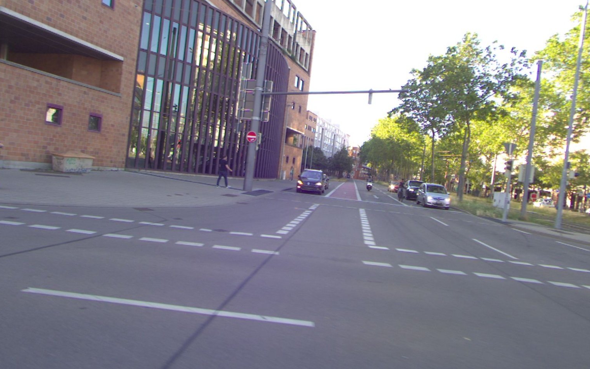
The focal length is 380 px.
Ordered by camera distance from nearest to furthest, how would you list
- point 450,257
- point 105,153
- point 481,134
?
point 450,257
point 105,153
point 481,134

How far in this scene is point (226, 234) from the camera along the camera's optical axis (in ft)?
29.4

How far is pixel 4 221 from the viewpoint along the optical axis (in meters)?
7.56

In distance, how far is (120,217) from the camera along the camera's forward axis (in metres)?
9.81

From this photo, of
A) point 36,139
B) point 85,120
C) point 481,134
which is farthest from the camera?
point 481,134

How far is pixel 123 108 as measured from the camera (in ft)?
74.3

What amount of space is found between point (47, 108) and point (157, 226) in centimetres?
1355

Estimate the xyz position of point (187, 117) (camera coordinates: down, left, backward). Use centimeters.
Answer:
(-441, 740, -2621)

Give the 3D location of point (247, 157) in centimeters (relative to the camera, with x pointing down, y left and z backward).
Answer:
(-219, 398, -3180)

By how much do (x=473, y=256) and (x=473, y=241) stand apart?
3.31 m

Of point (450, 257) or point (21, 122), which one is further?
point (21, 122)

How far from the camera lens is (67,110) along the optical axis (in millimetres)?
19395

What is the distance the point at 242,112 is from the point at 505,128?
132ft

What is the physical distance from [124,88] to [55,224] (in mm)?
16875

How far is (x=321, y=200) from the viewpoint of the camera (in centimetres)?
2283

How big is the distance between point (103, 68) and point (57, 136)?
5664 mm

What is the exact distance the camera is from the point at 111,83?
22474 mm

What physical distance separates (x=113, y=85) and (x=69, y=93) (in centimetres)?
337

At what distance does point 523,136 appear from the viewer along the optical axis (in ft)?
167

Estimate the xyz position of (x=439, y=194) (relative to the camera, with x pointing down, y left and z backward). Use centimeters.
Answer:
(62, -967, -2547)

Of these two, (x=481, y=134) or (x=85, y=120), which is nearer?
(x=85, y=120)

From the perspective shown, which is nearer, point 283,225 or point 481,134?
point 283,225

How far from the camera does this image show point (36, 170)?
720 inches
